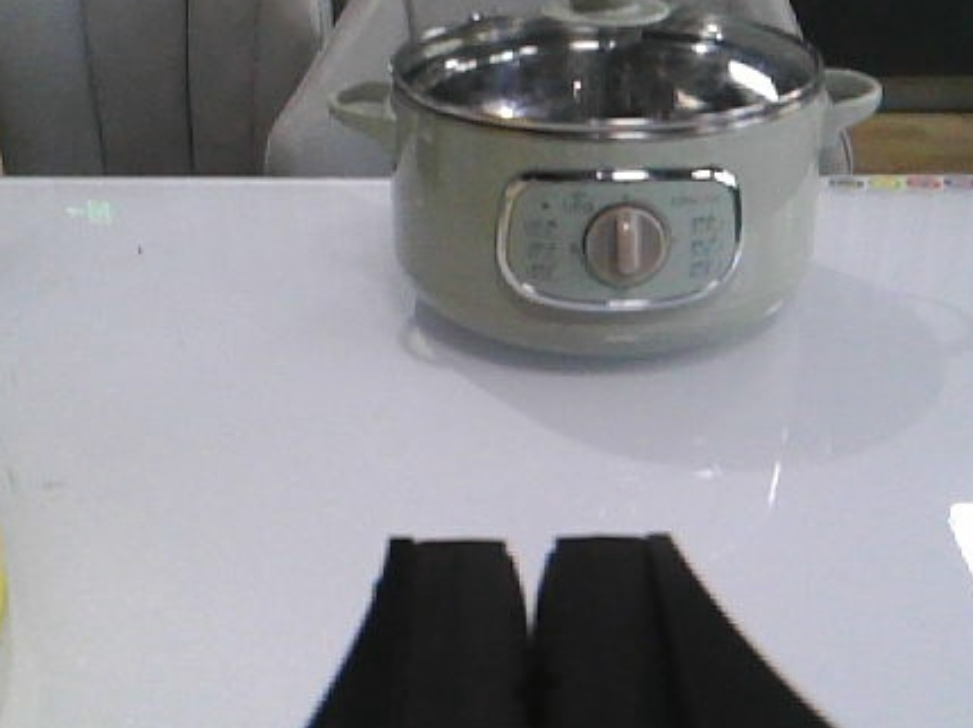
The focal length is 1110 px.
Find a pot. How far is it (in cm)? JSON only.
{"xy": [604, 187], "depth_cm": 52.9}
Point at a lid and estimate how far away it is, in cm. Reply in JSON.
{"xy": [599, 66], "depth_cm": 58.3}
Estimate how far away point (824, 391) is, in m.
0.583
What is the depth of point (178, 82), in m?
1.510
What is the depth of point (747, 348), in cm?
62.2
